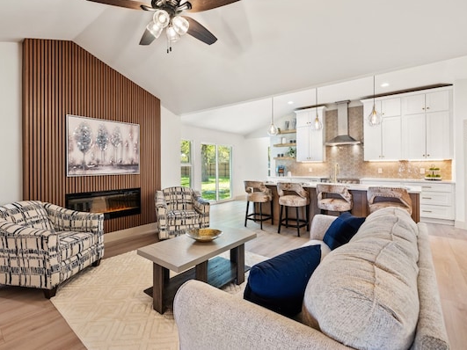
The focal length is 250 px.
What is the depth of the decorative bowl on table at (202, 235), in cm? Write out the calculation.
Edge pixels: (186, 234), (222, 232)
True span ≈ 36.7 cm
Span in the image = sqrt((222 - 186)^2 + (234 - 232)^2) = 36 px
Distance = focal length * true span / span in the image = 250 * 36.7 / 36 = 254.9 cm
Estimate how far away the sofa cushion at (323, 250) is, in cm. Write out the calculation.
Edge pixels: (308, 241), (327, 255)
True span ≈ 21.1 cm
Span in the image = sqrt((327 - 308)^2 + (255 - 241)^2) = 24 px
Distance = focal length * true span / span in the image = 250 * 21.1 / 24 = 219.8 cm
